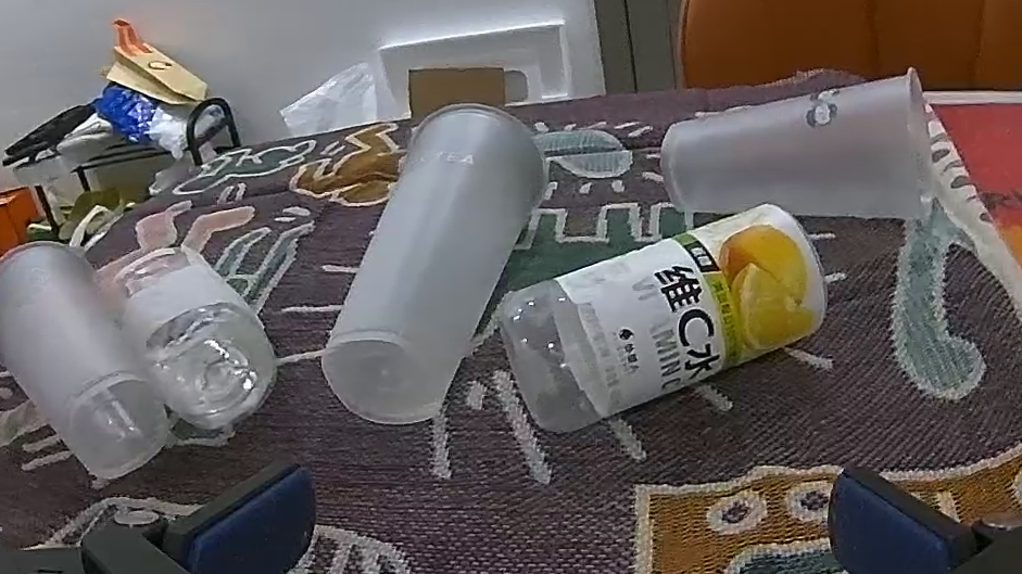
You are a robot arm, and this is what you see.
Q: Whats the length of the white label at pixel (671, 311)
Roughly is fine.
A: ~110 mm
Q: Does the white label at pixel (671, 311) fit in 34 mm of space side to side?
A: No
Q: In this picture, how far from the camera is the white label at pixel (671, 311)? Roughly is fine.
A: ~313 mm
